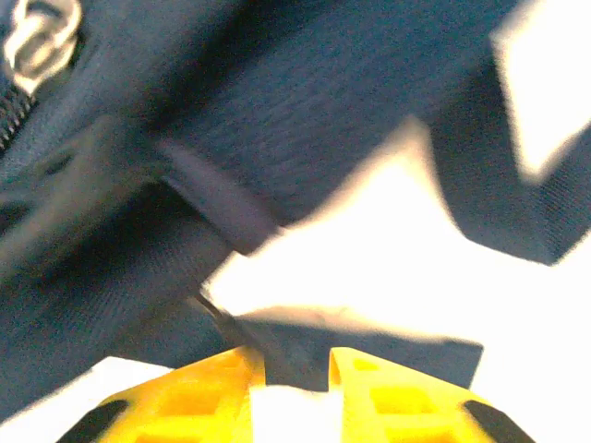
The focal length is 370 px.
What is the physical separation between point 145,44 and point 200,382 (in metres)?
0.074

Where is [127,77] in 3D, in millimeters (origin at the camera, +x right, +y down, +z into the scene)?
(-38, -33, 82)

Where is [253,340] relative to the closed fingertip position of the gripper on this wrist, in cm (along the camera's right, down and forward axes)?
(-1.6, 0.6, 3.8)

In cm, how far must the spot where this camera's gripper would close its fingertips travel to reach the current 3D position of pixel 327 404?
6.5

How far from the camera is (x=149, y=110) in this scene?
0.274 feet

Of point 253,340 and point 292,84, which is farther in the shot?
point 253,340

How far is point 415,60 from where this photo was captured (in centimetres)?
8.6

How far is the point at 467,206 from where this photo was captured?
129 mm

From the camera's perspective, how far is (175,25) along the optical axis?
0.081 metres

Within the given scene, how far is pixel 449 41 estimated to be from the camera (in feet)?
0.280

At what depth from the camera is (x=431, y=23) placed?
85 mm

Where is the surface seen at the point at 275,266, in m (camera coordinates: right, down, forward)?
(-0.007, 0.015, 0.132)

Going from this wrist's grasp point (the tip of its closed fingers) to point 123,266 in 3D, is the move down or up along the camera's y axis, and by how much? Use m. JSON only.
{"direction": "up", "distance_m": 0.026}

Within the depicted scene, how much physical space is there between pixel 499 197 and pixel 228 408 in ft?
0.364

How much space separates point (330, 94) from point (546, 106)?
0.276ft

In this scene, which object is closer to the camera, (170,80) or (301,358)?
(170,80)

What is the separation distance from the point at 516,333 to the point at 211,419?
13.0 centimetres

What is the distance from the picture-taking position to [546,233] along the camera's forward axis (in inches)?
4.92

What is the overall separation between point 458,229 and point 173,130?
101 millimetres

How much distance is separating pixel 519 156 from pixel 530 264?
0.137 ft

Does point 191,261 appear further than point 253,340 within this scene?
No

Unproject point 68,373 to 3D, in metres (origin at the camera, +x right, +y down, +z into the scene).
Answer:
(-0.054, 0.035, 0.085)

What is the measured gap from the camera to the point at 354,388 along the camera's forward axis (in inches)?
2.73

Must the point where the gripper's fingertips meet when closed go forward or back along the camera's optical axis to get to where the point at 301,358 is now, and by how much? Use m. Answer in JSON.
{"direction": "forward", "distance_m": 0.044}

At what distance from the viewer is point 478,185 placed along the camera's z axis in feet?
0.412
